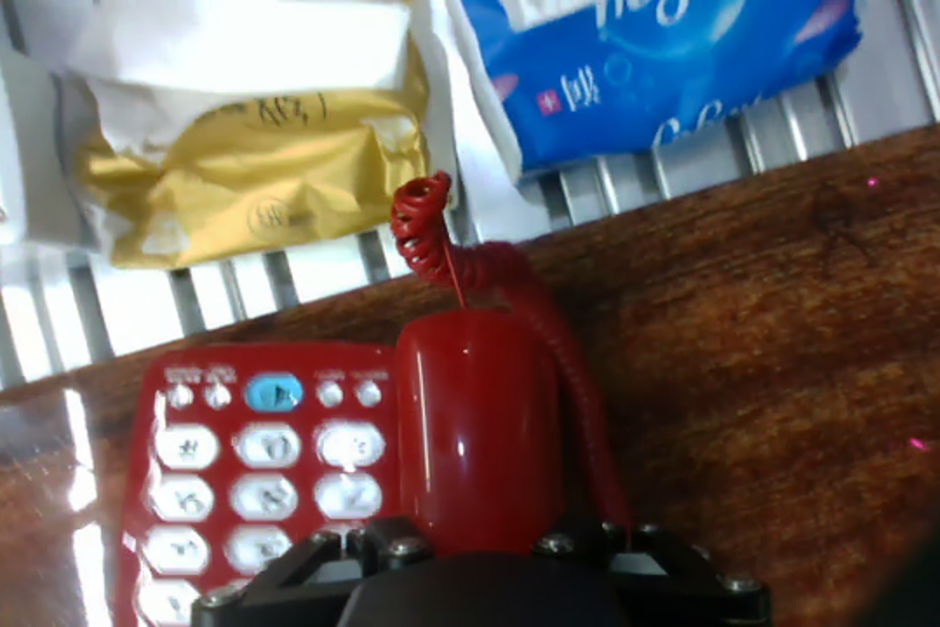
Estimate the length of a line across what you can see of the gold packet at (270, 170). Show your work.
True span: about 12.6 cm
Opposite edges: (106, 216), (421, 128)
Span in the image = sqrt((421 - 106)^2 + (216 - 128)^2) = 327 px
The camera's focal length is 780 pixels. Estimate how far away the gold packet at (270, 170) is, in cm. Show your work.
Distance = focal length * true span / span in the image = 780 * 12.6 / 327 = 30.1 cm
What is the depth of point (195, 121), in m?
0.276
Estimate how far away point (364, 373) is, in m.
0.302
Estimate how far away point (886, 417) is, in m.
0.318
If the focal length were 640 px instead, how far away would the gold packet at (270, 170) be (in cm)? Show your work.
Distance = focal length * true span / span in the image = 640 * 12.6 / 327 = 24.7 cm
